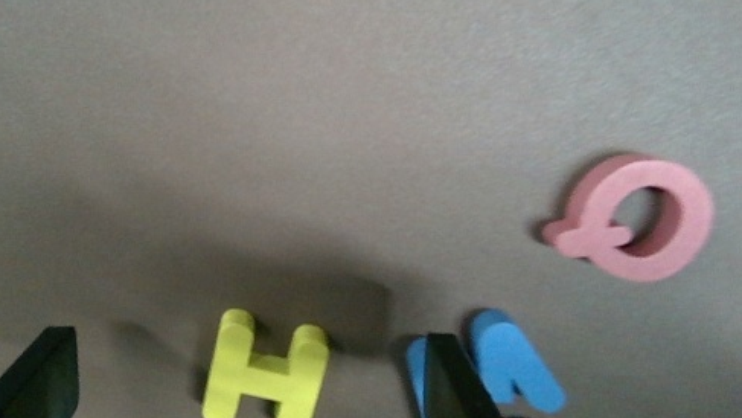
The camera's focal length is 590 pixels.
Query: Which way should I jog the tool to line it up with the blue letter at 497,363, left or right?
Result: right
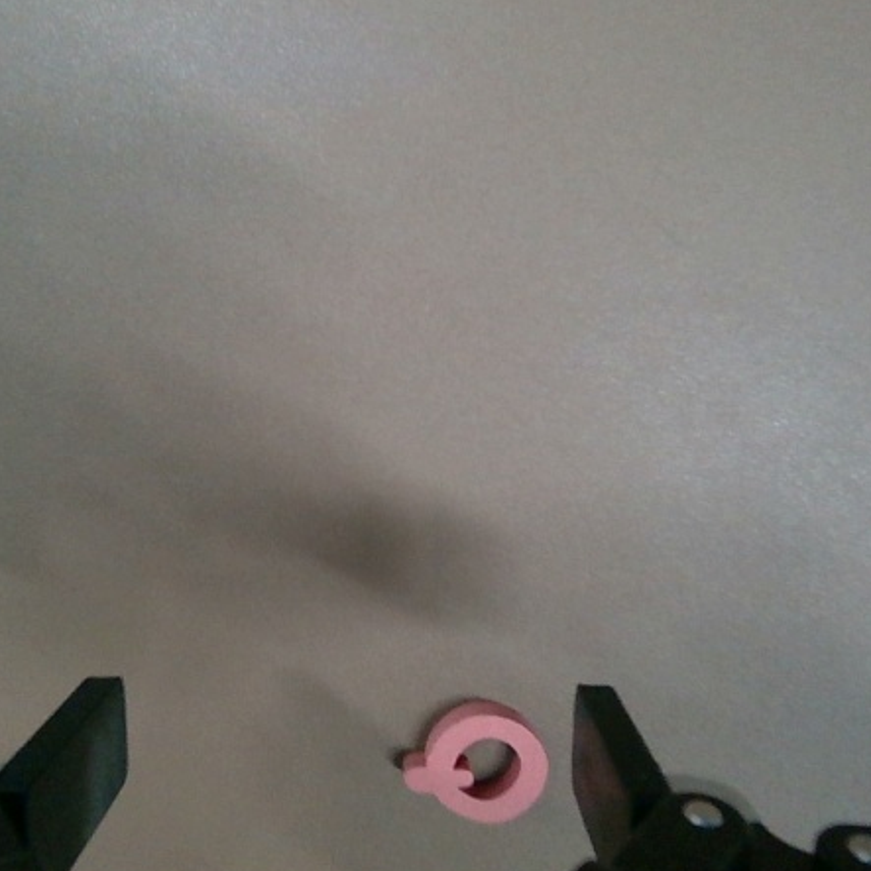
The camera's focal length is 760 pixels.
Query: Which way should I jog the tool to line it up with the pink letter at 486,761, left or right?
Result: right
